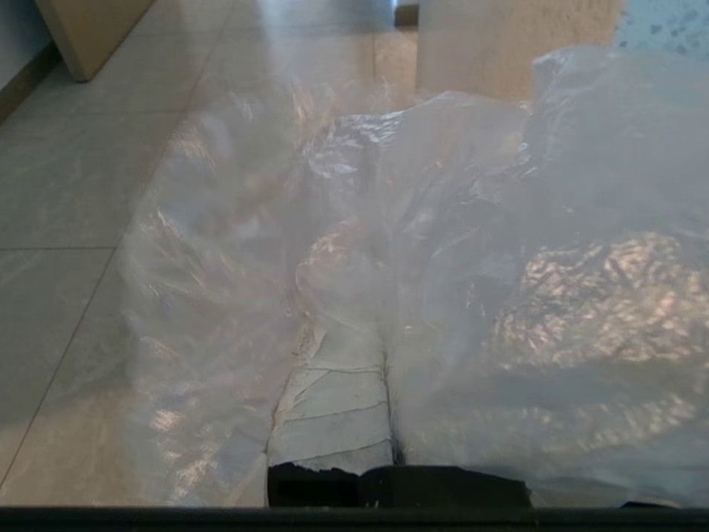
depth to the spot at pixel [51, 167]: 4.3ft
farther from viewpoint the spot at pixel [98, 159] vs the spot at pixel [213, 77]: the spot at pixel [213, 77]
the spot at pixel [277, 26] depth: 6.3ft
the spot at pixel [0, 203] distance from the spot at pixel [179, 123]: 1.8ft
less depth (the spot at pixel [179, 123] vs the spot at pixel [66, 473]): the spot at pixel [66, 473]
the spot at pixel [0, 203] observed depth: 3.9ft
